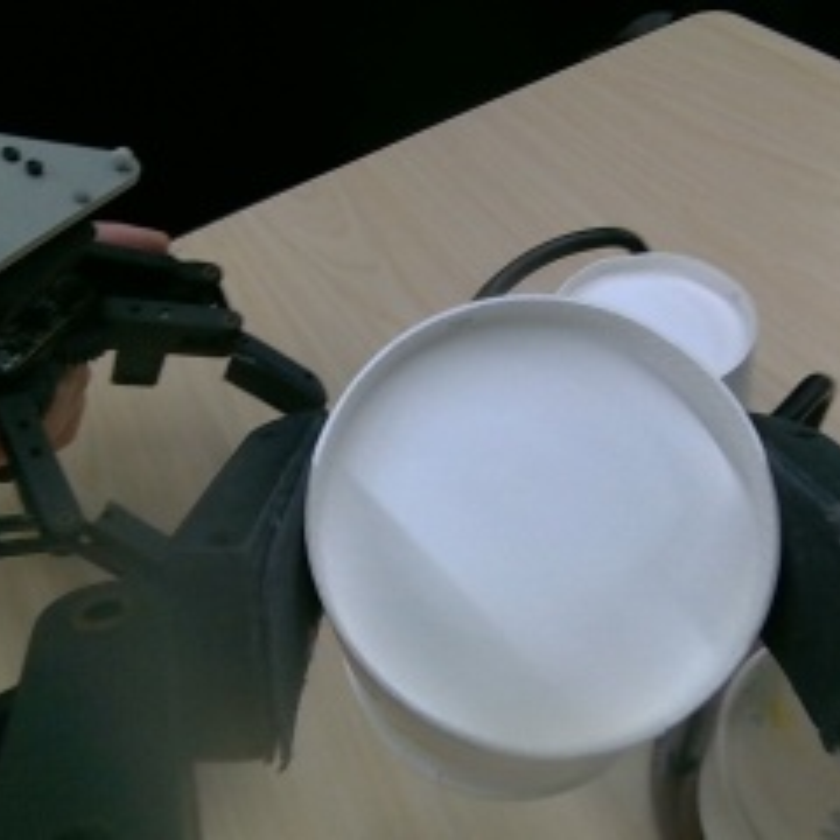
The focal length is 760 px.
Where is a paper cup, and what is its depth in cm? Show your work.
Pixel: (540, 498)
Endpoints: (435, 320), (644, 740)
Span in the image = √((644 - 435)² + (740 - 320)²) = 469 px
Real span ≈ 5.0 cm
Distance from the camera = focal length × real span / span in the image = 760 × 5.0 / 469 = 8.1 cm
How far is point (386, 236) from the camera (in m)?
0.46
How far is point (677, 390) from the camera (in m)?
0.09
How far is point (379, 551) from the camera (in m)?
0.08
